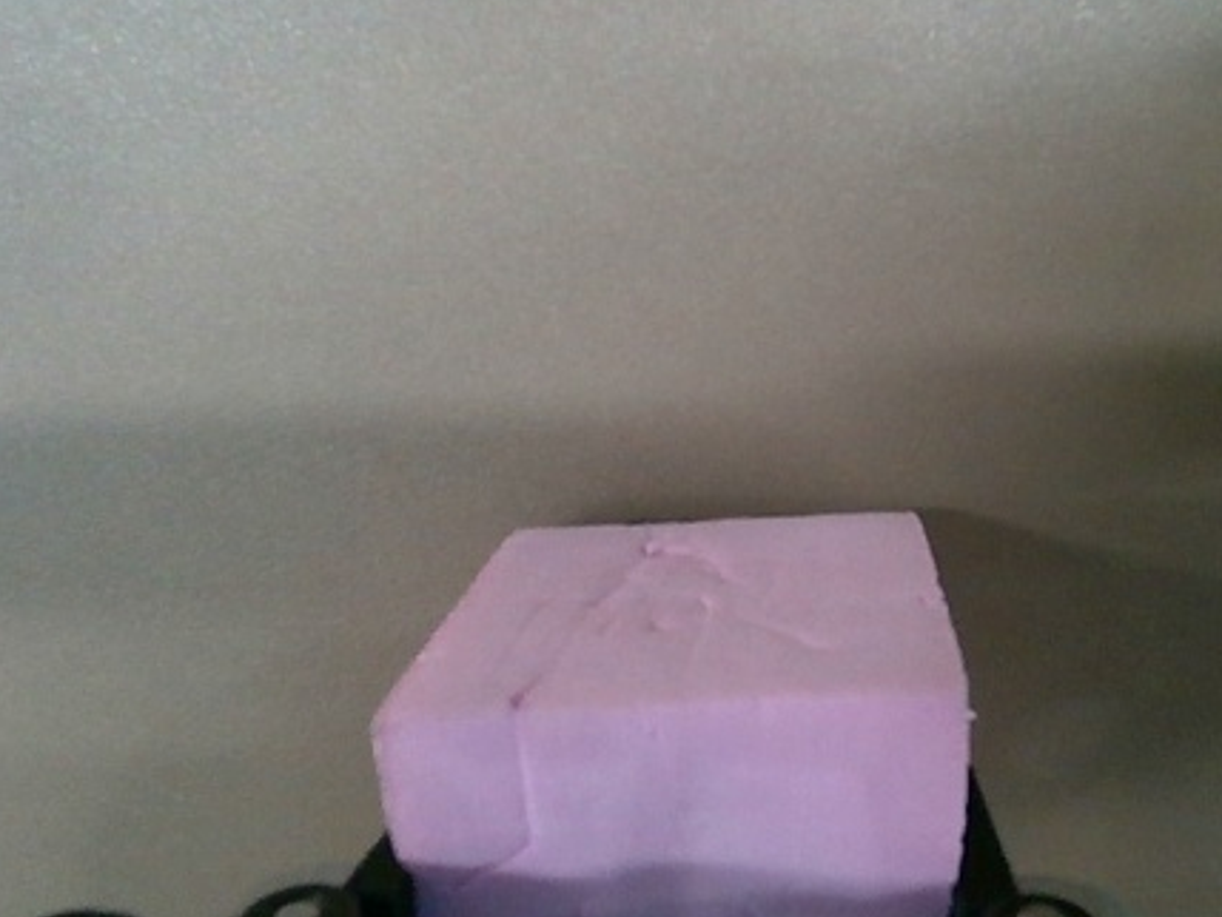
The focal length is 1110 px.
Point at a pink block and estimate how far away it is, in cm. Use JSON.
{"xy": [673, 750], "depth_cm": 11.2}
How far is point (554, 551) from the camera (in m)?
0.154
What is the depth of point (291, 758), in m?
0.181
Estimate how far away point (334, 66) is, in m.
0.160
